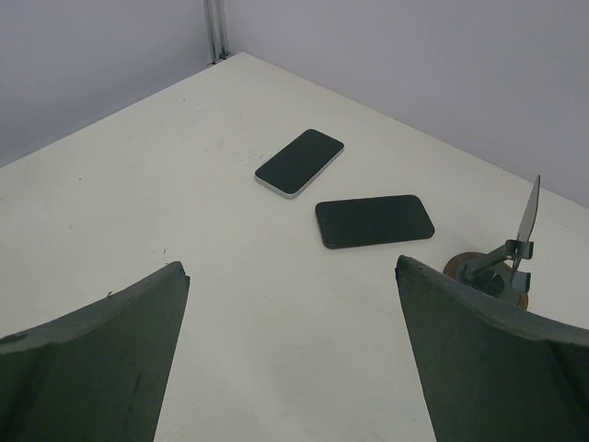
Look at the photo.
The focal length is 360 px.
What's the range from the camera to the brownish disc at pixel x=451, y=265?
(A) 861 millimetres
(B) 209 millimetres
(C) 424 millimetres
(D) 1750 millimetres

C

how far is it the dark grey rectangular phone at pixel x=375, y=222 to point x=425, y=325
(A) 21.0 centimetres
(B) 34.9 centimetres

B

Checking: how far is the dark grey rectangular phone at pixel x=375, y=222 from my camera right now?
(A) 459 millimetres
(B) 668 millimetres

A

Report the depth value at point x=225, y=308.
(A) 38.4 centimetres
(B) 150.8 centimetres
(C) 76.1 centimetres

A

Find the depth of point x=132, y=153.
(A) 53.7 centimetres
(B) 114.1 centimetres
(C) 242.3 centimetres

A

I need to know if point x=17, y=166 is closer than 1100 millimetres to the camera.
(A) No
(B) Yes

B

